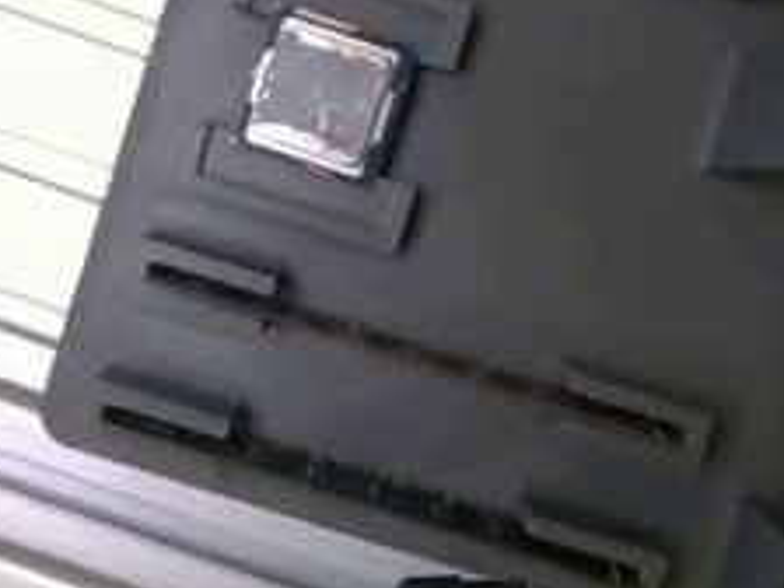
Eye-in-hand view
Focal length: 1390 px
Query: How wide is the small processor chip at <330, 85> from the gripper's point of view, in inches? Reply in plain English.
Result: The breadth of the small processor chip at <330, 85> is about 1.4 inches.
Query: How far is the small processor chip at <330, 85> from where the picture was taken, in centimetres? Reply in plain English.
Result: In camera coordinates, the small processor chip at <330, 85> has a depth of 33.9 centimetres.
